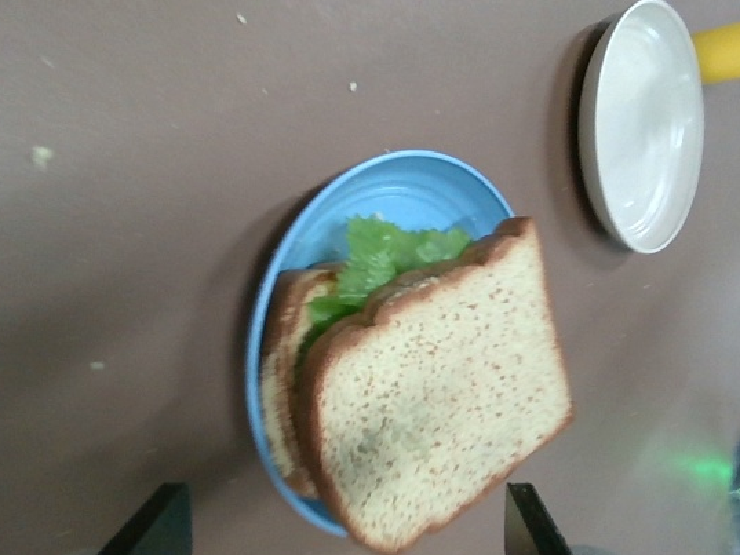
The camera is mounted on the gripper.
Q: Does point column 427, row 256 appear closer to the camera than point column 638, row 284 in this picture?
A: Yes.
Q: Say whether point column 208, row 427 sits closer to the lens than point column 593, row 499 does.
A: Yes.
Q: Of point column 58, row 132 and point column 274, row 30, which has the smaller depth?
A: Point column 58, row 132.
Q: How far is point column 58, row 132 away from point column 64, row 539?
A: 149 mm.
